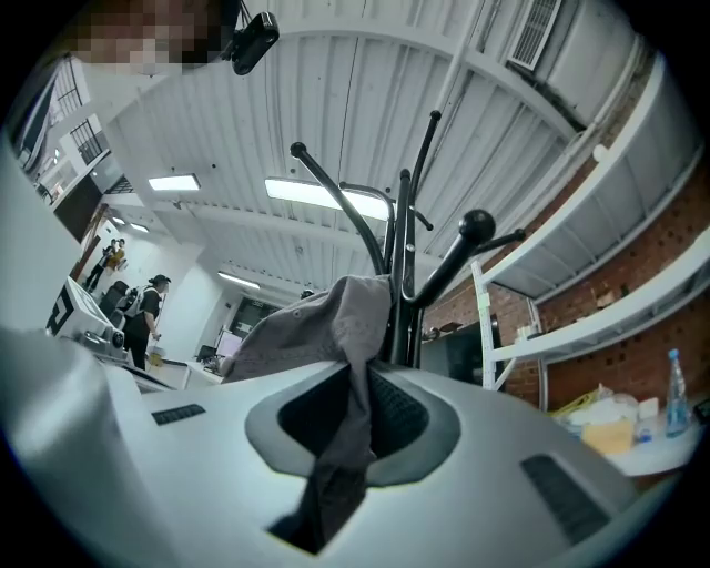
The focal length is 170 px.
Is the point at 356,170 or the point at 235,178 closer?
the point at 356,170

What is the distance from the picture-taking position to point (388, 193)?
1579 mm

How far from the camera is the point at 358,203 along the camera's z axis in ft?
4.339

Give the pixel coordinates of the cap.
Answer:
(316, 323)

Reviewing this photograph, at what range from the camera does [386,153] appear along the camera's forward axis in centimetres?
124.1

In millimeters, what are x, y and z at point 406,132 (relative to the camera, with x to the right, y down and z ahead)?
(412, -1213, 1050)

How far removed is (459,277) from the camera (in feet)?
6.128

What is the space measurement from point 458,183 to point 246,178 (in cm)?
236.9

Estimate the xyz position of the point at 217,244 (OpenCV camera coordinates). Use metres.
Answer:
(-3.092, -0.853, 3.089)

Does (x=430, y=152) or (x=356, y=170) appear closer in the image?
(x=430, y=152)

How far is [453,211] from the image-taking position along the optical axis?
1559 mm

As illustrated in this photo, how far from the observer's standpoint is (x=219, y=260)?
12.066 feet

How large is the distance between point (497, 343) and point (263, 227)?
2.731 meters

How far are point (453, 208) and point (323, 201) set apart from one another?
131.9 cm

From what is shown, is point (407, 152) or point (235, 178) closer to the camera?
point (407, 152)

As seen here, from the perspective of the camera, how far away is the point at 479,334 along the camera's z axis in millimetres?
966

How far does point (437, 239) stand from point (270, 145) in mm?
2158

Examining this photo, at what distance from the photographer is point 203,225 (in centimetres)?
256.3
